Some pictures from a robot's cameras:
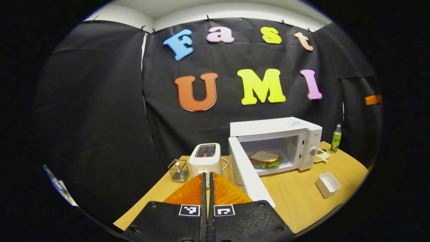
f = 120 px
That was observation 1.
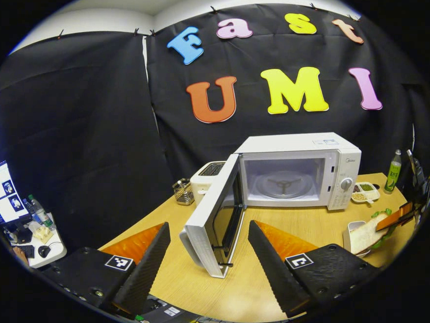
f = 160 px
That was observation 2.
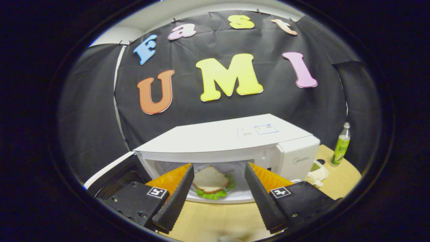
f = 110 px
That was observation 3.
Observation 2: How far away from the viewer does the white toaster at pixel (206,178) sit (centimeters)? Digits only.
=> 53.9
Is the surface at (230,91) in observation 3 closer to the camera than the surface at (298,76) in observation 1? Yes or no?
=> Yes.
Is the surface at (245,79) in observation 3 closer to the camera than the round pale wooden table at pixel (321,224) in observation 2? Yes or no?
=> No.
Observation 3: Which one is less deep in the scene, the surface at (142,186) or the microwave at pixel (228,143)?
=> surface at (142,186)
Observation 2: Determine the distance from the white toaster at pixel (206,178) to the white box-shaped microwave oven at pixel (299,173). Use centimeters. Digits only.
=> 39.8
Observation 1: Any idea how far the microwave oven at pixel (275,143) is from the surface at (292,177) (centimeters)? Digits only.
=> 25.4
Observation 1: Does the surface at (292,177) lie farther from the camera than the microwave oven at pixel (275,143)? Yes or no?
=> No.
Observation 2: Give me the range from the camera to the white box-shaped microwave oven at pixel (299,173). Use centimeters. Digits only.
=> 60.4
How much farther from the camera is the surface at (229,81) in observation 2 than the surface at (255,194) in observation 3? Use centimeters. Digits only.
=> 68.8
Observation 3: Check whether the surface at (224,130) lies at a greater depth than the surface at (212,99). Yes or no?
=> No.
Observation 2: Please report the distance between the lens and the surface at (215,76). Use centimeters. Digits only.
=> 78.1
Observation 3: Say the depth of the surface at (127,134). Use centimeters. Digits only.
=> 72.2
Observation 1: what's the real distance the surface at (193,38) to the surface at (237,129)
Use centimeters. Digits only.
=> 86.7
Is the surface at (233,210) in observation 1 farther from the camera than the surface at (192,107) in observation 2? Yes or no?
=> No.
